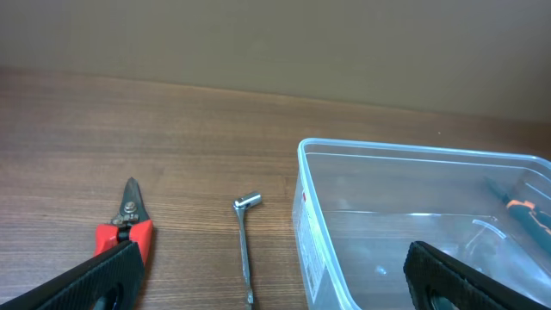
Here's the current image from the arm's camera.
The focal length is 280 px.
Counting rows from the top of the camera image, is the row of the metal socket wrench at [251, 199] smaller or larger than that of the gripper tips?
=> smaller
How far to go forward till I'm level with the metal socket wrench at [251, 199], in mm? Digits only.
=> 201
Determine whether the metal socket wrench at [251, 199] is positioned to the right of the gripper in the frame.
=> no
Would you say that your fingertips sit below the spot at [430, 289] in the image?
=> no
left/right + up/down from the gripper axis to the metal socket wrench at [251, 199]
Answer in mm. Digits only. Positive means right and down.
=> (-28, 117)
